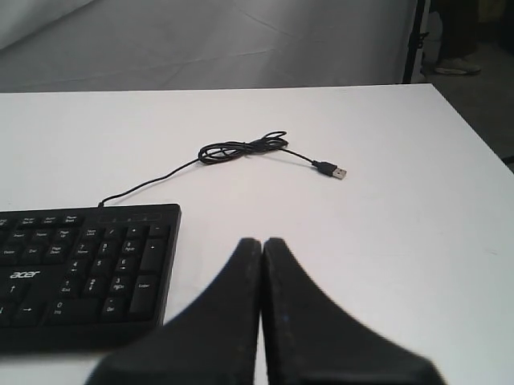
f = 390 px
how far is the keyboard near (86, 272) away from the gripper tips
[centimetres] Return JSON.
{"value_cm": 24.1}

